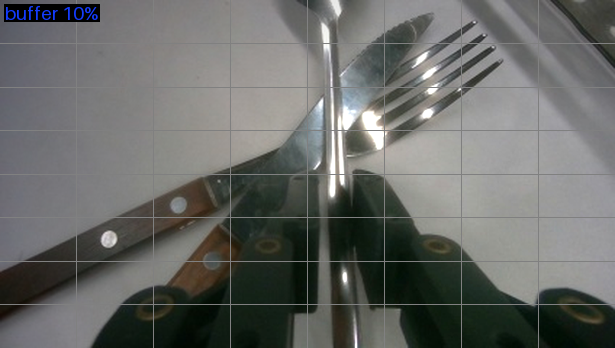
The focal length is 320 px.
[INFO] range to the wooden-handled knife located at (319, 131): 11 cm
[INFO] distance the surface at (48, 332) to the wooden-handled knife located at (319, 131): 12 cm
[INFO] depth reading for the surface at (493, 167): 11 cm
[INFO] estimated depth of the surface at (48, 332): 11 cm
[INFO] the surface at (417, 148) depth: 12 cm
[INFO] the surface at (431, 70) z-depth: 12 cm
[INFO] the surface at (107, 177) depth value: 12 cm
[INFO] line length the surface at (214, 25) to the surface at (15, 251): 12 cm
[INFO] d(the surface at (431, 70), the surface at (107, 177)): 13 cm
